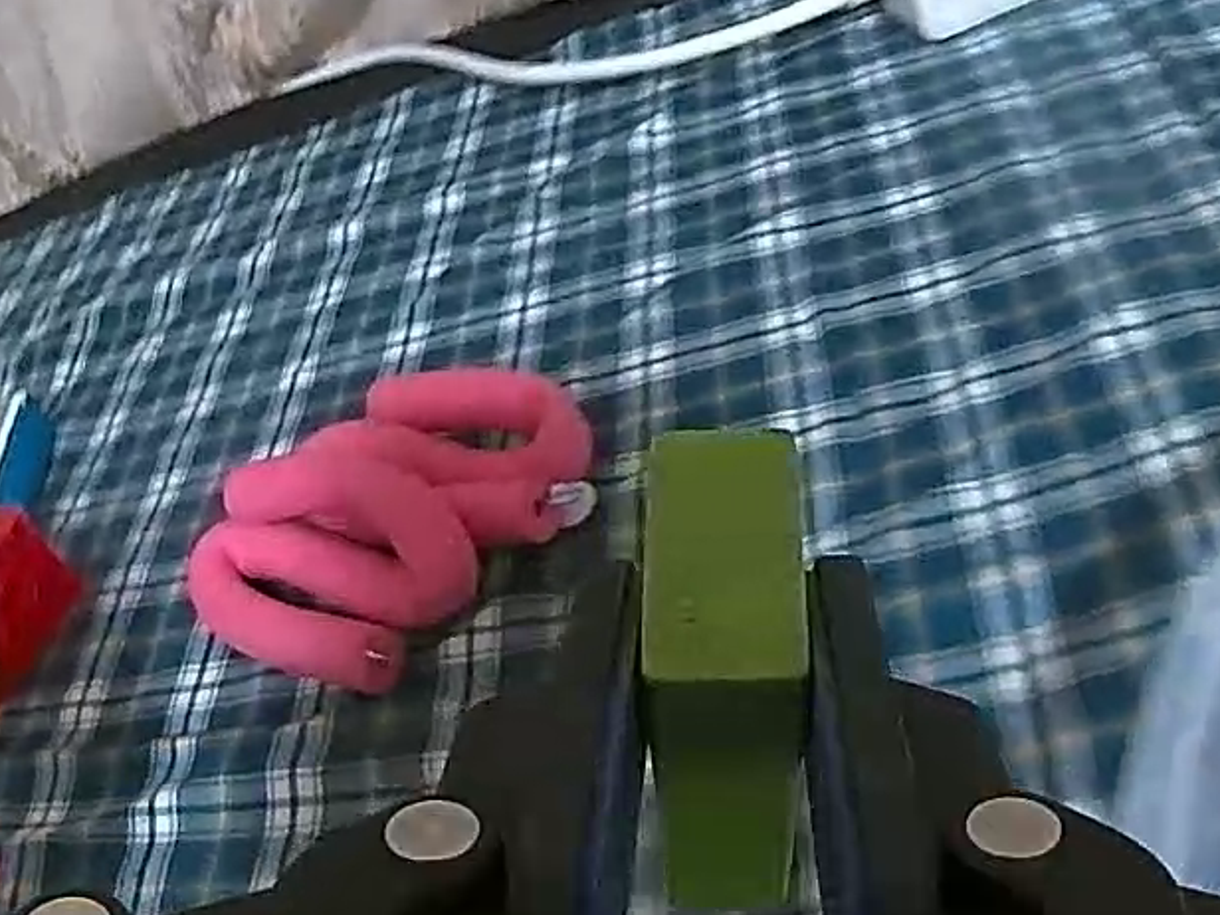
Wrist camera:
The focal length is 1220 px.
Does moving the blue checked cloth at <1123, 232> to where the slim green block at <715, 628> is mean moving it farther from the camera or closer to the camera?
closer
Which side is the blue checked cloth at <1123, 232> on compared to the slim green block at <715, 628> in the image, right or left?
right
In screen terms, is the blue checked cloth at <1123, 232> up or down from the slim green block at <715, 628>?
up
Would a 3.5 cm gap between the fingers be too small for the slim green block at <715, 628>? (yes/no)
no
